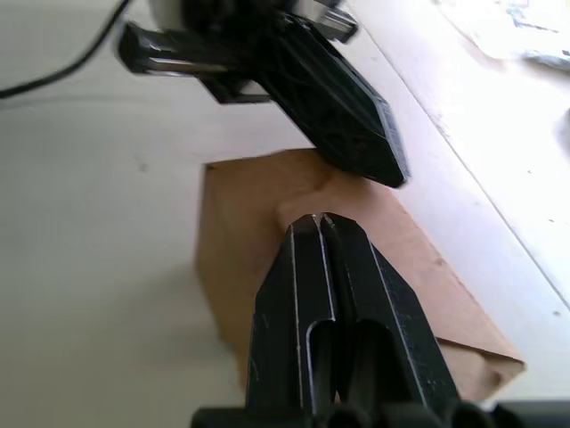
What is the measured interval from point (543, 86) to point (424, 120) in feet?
0.582

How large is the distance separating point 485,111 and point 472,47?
0.118 m

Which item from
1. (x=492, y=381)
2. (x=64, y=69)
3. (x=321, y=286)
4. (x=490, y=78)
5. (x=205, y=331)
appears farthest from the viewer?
(x=490, y=78)

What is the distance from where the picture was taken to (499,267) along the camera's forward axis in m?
0.209

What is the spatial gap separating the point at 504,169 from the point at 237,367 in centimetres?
24.5

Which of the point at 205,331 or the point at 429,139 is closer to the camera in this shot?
the point at 205,331

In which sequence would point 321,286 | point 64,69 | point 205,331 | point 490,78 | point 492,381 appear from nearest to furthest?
1. point 321,286
2. point 492,381
3. point 205,331
4. point 64,69
5. point 490,78

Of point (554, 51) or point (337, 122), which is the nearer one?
point (337, 122)

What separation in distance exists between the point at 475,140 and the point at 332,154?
0.211 metres

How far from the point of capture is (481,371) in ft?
0.308

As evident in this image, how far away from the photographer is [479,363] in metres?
0.095

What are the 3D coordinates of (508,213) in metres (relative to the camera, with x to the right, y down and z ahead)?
(0.151, 0.001, 0.239)

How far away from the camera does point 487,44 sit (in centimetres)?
38.7

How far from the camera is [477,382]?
0.299ft

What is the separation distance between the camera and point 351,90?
0.388 ft

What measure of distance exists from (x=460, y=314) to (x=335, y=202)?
0.050 m

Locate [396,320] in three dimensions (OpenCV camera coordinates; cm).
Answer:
(1.9, 1.9, 6.1)

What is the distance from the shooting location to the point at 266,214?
114 millimetres

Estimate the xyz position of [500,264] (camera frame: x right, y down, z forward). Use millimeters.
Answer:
(129, 32, 211)

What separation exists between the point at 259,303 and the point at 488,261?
194mm

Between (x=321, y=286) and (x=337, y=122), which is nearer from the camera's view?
(x=321, y=286)

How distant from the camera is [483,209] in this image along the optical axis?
238 mm

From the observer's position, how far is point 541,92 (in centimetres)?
35.3
